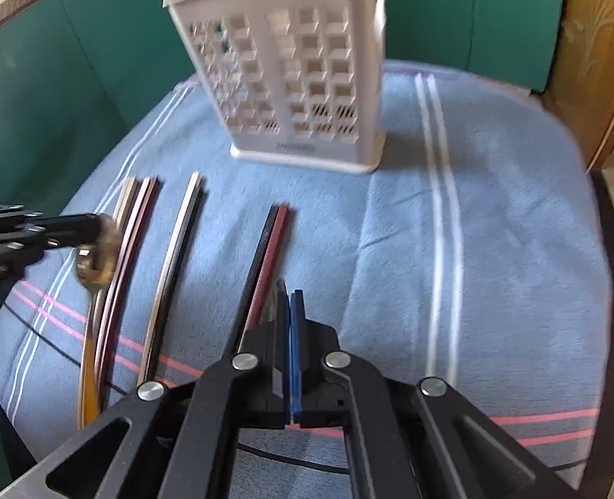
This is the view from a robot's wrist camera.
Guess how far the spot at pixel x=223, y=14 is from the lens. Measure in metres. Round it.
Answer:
It's roughly 0.15 metres from the lens.
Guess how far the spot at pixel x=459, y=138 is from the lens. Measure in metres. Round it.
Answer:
It's roughly 0.24 metres from the lens.
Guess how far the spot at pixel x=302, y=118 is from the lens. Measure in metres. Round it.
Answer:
It's roughly 0.21 metres from the lens.
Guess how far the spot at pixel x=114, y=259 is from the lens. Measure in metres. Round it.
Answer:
It's roughly 0.18 metres from the lens.
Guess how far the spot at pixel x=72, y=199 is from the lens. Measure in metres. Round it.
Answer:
It's roughly 0.28 metres from the lens.
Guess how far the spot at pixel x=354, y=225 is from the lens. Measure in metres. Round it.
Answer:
It's roughly 0.22 metres from the lens.
